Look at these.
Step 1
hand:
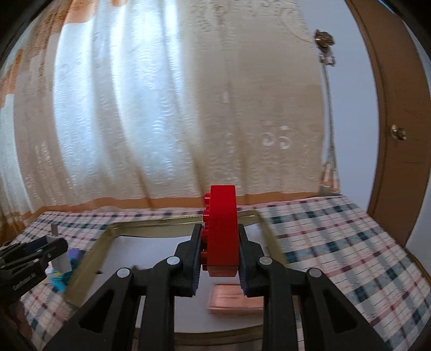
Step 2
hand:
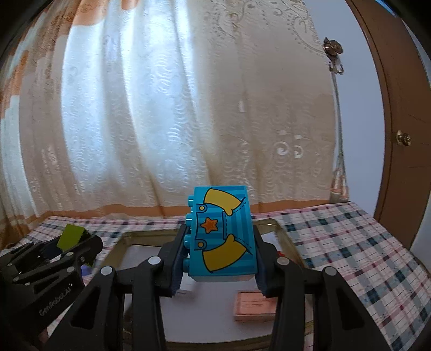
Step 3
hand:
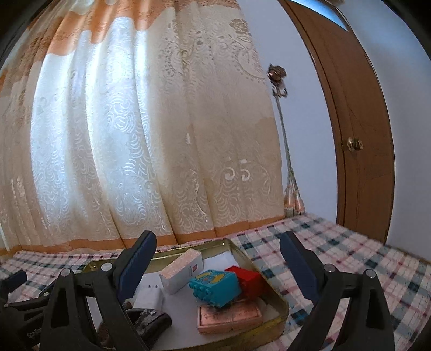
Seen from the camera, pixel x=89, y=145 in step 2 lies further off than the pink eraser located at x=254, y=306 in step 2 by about 22cm.
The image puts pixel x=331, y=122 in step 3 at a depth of 52cm.
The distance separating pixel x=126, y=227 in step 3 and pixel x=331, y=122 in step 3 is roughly 80cm.
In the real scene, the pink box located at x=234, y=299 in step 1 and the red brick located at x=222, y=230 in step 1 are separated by 11cm, point to point.
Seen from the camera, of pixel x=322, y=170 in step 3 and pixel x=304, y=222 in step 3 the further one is pixel x=322, y=170 in step 3.
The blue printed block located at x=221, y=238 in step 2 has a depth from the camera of 9cm.
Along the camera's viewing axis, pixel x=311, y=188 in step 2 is 37cm out.
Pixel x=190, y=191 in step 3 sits 38cm from the camera.
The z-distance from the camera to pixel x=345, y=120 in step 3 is 51cm.
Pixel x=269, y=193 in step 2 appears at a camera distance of 38cm.
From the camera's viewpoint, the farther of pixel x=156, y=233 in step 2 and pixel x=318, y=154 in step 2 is pixel x=318, y=154 in step 2.
